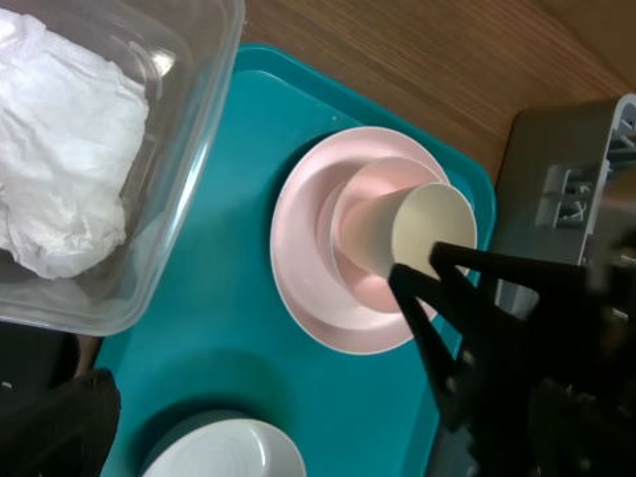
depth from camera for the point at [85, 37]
It's about 268 mm away.
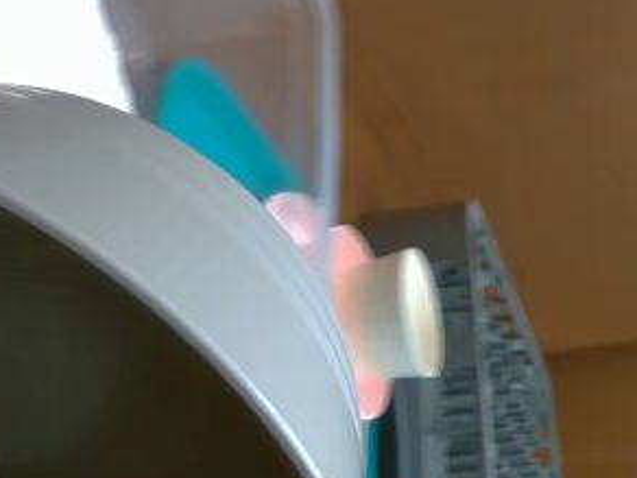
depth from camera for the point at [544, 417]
It's about 943 mm away.
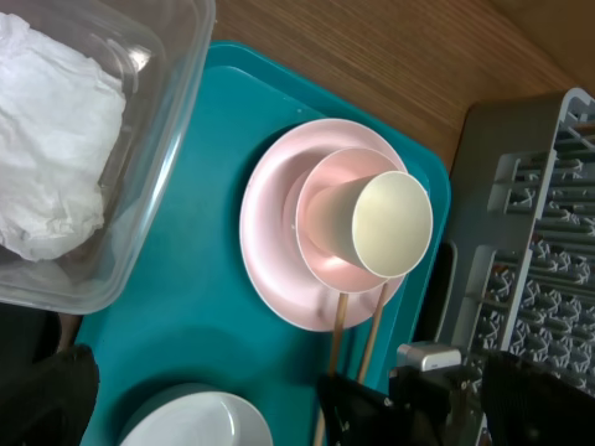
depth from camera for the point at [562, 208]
It's about 461 mm away.
